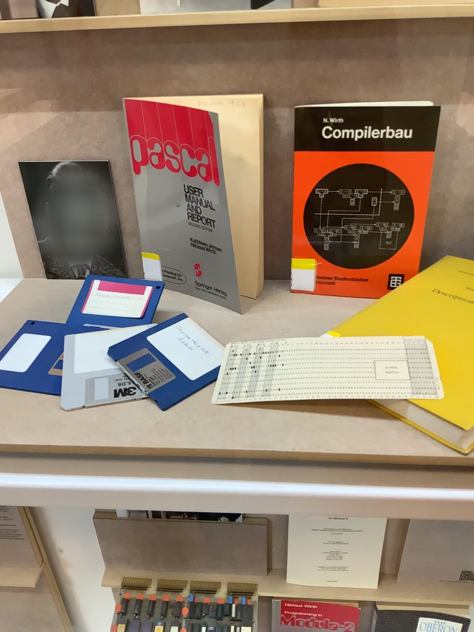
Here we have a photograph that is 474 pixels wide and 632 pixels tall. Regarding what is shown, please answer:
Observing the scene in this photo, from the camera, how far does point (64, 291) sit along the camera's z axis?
65 centimetres

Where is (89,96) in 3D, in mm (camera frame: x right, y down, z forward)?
(-158, -228, 564)

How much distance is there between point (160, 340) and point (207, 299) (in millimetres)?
117

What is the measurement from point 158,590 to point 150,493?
0.67m

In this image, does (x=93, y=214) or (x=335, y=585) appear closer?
(x=93, y=214)

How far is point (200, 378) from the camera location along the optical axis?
0.48 meters

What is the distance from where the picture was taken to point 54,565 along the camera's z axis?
112 cm

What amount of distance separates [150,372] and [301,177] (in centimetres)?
28

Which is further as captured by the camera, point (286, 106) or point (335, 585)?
point (335, 585)

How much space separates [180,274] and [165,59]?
0.23 meters

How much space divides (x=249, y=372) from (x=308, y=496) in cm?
12

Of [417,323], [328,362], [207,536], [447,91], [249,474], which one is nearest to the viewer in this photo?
[249,474]

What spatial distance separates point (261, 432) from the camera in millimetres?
422

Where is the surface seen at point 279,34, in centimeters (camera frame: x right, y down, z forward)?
(4, -27, 52)

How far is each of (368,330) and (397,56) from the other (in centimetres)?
28

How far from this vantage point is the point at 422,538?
949mm

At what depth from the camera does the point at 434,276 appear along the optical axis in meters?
0.56

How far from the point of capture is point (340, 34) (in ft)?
1.71

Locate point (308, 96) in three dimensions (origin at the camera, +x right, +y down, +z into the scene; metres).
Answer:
(0.08, -0.22, 0.55)

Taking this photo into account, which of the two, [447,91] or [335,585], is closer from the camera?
[447,91]

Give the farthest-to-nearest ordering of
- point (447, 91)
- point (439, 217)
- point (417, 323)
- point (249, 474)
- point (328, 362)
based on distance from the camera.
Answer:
point (439, 217) → point (447, 91) → point (417, 323) → point (328, 362) → point (249, 474)

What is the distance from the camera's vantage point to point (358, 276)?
612 mm

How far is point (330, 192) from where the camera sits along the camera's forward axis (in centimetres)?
58
